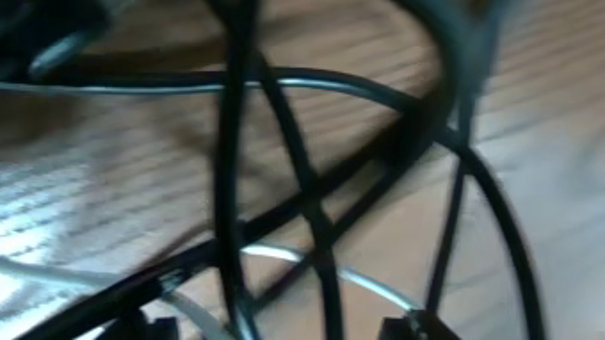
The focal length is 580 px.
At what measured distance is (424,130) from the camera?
0.19 meters

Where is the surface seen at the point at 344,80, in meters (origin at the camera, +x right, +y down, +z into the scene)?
(0.011, -0.024, 0.154)

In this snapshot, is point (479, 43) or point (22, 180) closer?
point (22, 180)

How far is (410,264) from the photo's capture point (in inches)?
8.38

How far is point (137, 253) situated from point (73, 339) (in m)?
0.02

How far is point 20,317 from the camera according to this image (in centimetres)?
12.6

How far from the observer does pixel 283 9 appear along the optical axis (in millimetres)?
136

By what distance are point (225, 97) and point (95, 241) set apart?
0.04 m

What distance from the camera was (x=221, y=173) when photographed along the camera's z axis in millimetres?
142

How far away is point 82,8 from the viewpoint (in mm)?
96

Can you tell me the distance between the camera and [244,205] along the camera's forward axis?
153 millimetres

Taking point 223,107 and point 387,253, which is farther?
point 387,253

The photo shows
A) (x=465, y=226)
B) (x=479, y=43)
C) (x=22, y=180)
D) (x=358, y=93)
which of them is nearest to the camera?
(x=22, y=180)

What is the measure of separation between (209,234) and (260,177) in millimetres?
20

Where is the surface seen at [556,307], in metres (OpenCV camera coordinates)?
(0.134, 0.072, 0.315)

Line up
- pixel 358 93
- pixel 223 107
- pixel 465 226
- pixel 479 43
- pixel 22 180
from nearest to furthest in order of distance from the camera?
pixel 22 180, pixel 223 107, pixel 358 93, pixel 479 43, pixel 465 226

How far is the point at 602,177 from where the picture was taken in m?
0.29

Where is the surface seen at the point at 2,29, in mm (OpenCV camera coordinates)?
(-48, -22, 89)

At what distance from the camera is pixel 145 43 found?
0.12 metres

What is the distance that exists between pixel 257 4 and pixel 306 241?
0.242ft

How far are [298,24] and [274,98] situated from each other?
0.02m

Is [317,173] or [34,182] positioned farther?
[317,173]
